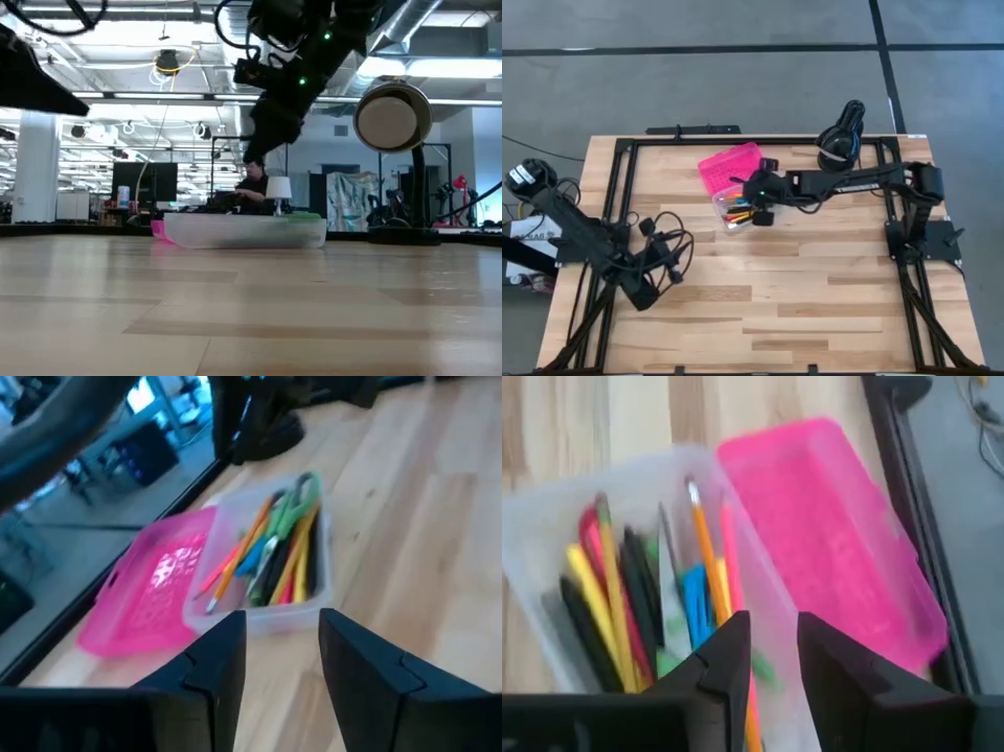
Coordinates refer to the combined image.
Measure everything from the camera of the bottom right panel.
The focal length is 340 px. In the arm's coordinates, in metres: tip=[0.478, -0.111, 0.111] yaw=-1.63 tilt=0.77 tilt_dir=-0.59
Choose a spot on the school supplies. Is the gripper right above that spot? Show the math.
School supplies: pixel (637, 608)
Going straight down, the gripper lands at: (687, 640)
Error right in the picture ≈ -0.028 m
Error up in the picture ≈ 0.017 m
Picture right, in the arm's axes = (cos(yaw), sin(yaw)) = (cos(-1.63), sin(-1.63)) = (-0.059, -0.998)
Picture up, in the arm's axes = (-sin(yaw), cos(yaw)) = (0.998, -0.059)
Move = error right × picture right + error up × picture up = -0.028 × (-0.059, -0.998) + 0.017 × (0.998, -0.059) = (0.019, 0.027) m
Goal = tip + move = (0.478, -0.111) + (0.019, 0.027) = (0.497, -0.084) m
Length of the move = √(0.019² + 0.027²) = 0.033 m
Lined up (within 0.02 m)? 0.033 ≥ 0.02, so no
